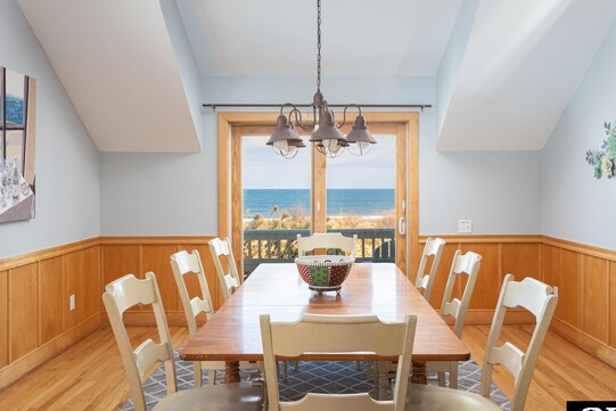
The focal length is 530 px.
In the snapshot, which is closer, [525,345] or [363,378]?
[363,378]

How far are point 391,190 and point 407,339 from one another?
11.7ft

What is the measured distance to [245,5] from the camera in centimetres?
410

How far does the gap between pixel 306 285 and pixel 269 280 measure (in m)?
0.28

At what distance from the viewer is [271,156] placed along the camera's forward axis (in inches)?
199

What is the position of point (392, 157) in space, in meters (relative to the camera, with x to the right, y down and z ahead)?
(0.80, -0.46, 5.01)

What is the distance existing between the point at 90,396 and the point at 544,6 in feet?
12.5

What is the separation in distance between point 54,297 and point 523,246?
13.1ft

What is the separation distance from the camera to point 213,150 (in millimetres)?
4844

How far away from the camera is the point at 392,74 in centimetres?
482

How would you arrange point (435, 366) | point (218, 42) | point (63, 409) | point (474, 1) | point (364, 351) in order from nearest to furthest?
point (364, 351), point (435, 366), point (63, 409), point (474, 1), point (218, 42)

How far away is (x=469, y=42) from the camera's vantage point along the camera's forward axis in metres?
3.73

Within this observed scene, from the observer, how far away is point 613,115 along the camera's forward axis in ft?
11.9

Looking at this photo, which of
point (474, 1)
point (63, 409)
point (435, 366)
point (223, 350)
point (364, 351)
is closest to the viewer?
point (364, 351)

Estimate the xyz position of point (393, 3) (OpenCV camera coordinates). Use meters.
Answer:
(0.66, -1.57, 4.05)

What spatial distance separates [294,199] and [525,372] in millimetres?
3472

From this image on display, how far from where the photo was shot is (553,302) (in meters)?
1.71

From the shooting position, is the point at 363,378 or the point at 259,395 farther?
the point at 363,378

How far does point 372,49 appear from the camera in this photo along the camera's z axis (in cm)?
452

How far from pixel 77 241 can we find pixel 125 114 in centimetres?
113

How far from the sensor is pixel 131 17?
3.58 metres

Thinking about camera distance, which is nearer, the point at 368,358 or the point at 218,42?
the point at 368,358

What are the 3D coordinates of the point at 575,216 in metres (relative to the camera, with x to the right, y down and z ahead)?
(2.15, 0.09, 4.20)
